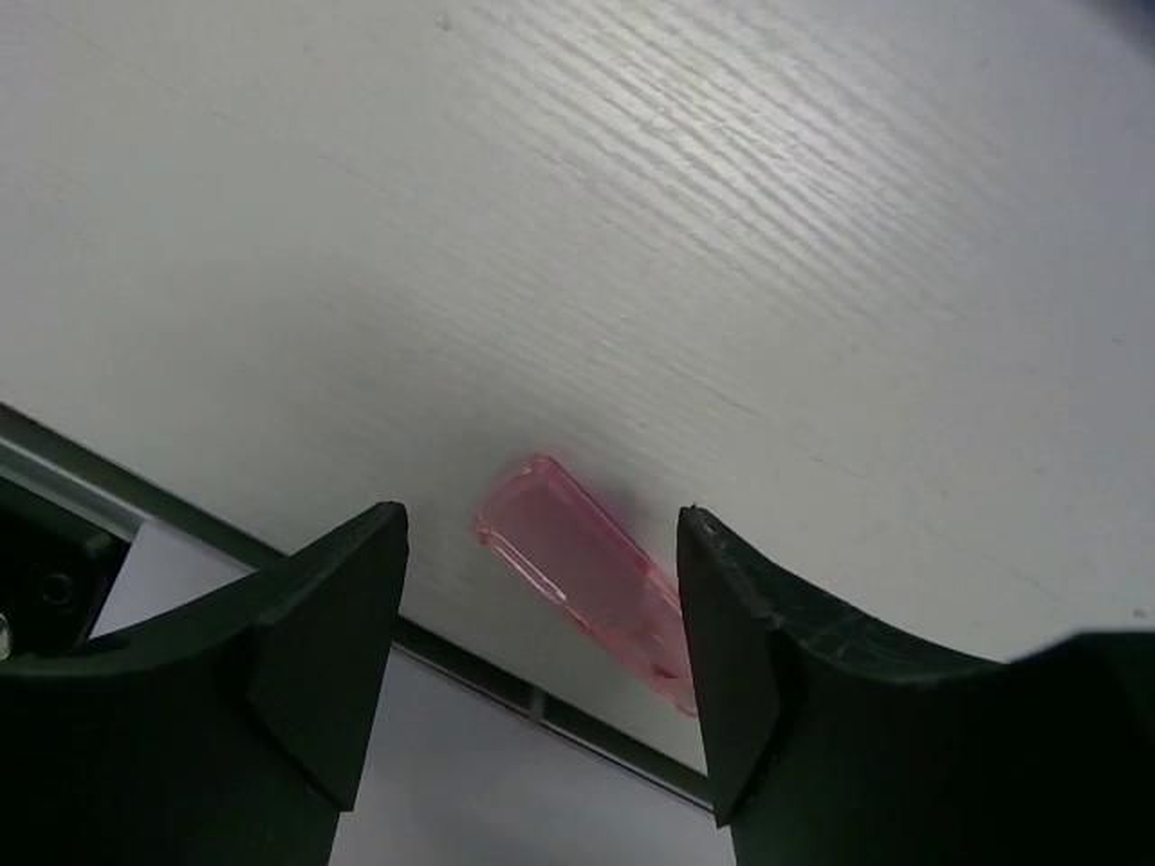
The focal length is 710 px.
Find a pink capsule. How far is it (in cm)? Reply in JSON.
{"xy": [587, 578], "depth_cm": 17.4}
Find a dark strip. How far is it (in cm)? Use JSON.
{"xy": [224, 536], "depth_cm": 18.4}
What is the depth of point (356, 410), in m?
0.17
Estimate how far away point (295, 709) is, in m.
0.09
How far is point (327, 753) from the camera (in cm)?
10.2
